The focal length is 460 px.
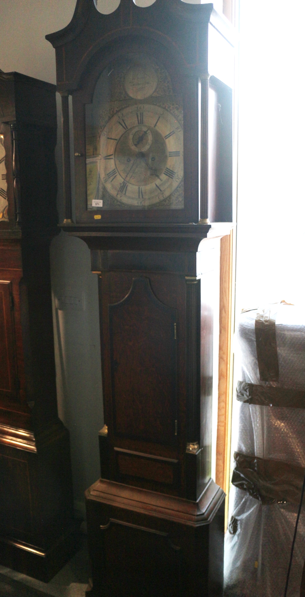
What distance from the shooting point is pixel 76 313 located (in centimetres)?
201

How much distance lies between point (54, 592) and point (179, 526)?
0.77 meters

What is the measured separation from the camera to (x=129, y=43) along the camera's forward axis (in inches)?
51.4

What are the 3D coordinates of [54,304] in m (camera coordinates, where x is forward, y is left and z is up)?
(2.07, 0.44, -0.03)

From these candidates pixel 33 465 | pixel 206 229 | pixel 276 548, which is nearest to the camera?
pixel 206 229

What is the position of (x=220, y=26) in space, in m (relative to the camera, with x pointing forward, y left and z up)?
(1.28, -0.19, 0.76)

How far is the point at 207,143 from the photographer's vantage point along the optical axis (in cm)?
126

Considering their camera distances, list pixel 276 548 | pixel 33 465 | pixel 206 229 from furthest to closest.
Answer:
pixel 33 465, pixel 276 548, pixel 206 229

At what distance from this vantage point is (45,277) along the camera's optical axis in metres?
1.92

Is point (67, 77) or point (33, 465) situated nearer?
point (67, 77)

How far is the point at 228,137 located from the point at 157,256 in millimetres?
444

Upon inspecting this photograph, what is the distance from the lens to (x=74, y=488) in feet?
7.14

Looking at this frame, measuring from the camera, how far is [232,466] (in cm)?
192

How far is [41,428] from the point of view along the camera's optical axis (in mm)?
1930

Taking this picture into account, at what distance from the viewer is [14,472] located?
1.91 meters

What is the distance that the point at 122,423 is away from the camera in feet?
5.09

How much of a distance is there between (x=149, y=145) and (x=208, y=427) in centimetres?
92

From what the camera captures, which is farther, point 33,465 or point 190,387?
point 33,465

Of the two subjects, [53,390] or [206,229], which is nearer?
[206,229]

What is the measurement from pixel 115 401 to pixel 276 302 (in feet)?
2.20

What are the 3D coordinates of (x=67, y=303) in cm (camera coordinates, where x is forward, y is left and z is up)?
(202, 37, -2)

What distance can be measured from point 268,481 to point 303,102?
1285mm

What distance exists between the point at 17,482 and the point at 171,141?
58.4 inches
